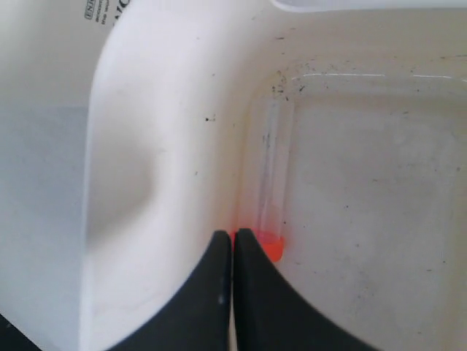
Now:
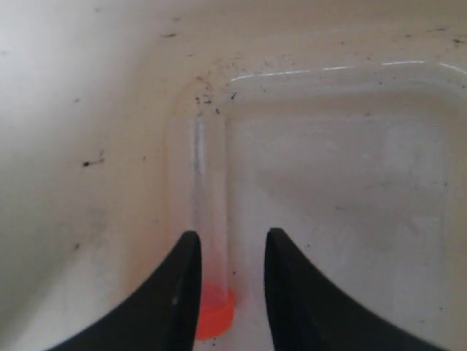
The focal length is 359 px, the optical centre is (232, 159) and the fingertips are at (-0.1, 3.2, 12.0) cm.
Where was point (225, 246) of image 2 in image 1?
[282, 201]
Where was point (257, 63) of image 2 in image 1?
[325, 65]
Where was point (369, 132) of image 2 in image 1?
[405, 126]
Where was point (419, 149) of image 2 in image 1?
[442, 142]
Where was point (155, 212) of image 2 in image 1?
[234, 166]
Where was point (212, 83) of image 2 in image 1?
[287, 77]
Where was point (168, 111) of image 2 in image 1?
[254, 94]
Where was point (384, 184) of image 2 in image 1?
[412, 165]
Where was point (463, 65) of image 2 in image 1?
out of view
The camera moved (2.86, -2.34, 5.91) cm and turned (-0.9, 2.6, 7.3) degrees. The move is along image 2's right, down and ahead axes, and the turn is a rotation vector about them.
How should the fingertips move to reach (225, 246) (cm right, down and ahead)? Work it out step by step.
Same point in image 1: (282, 201)
Lens distortion: small
With the camera's turn undone = (282, 201) rotated by (0.9, -2.6, -7.3) degrees = (270, 189)
Disparity in y = 189 − 246 = -57 px
Pixels from centre = 189 − 159 = 30 px
Depth = (focal length × move down − pixels from centre × move ahead) / disparity = (359 × (-2.34) − 30 × 5.91) / (-57) = (-840.06 − 177.3) / (-57) = -1017.36 / (-57) = 17.8 cm
Right of the camera = (x − centre x) × depth / focal length = (225 − 232) × 17.8 / 359 = -0.3 cm
Down from the camera = (y − centre y) × depth / focal length = (246 − 159) × 17.8 / 359 = 4.3 cm
Offset = (right, down, depth) − fingertips = (-0.3, 4.3, 17.8) − (-0.1, 3.2, 12.0) = (-0.2, 1.1, 5.8) cm
Between the fingers? no
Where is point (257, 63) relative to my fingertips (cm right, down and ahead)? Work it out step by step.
Same point in image 1: (325, 65)
Lens distortion: small
With the camera's turn undone = (325, 65) rotated by (0.9, -2.6, -7.3) degrees = (295, 50)
Disparity in x = 295 − 257 = 38 px
Pixels from centre = 295 − 232 = 63 px
Depth = (focal length × move right − pixels from centre × move ahead) / disparity = (359 × 2.86 − 63 × 5.91) / 38 = (1026.74 − 372.33) / 38 = 654.41 / 38 = 17.2 cm
Right of the camera = (x − centre x) × depth / focal length = (257 − 232) × 17.2 / 359 = 1.2 cm
Down from the camera = (y − centre y) × depth / focal length = (63 − 159) × 17.2 / 359 = -4.6 cm
Offset = (right, down, depth) − fingertips = (1.2, -4.6, 17.2) − (-0.1, 3.2, 12.0) = (1.3, -7.8, 5.2) cm
Between the fingers? no
